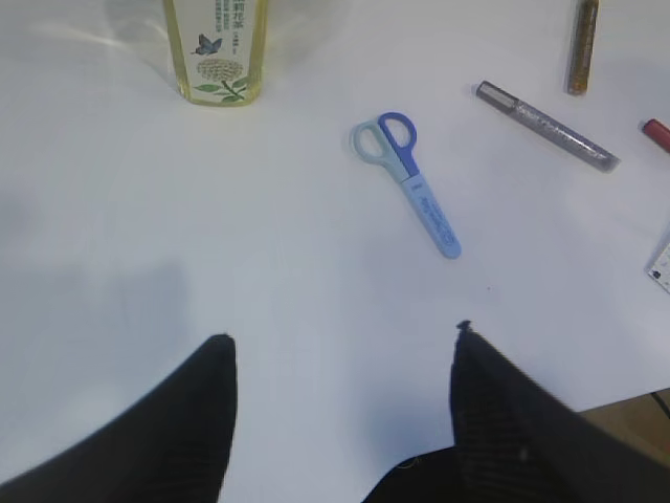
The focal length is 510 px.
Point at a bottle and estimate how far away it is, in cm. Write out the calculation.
Position in the image: (217, 36)
Edge pixels: (172, 53), (263, 53)
Size in pixels = 263 - 172 = 91 px
True size ≈ 5.6 cm
Distance = focal length · true size / size in pixels = 510 · 5.6 / 91 = 31.4 cm
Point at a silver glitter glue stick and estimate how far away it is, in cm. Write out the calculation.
Position in the image: (510, 105)
Edge pixels: (480, 86), (613, 167)
Size in pixels = √((613 - 480)² + (167 - 86)²) = 156 px
True size ≈ 12.8 cm
Distance = focal length · true size / size in pixels = 510 · 12.8 / 156 = 41.8 cm
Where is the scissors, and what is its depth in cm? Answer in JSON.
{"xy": [396, 157], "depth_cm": 38.9}
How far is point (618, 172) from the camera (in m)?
0.433
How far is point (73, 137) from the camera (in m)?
0.352
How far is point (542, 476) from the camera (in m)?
0.073
